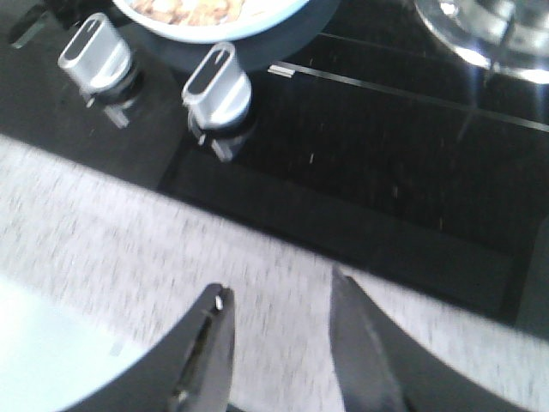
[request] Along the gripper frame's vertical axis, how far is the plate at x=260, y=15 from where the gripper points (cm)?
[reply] 8.5cm up
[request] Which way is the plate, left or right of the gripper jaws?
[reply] Left
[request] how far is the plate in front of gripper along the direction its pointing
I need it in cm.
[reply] About 21.8cm
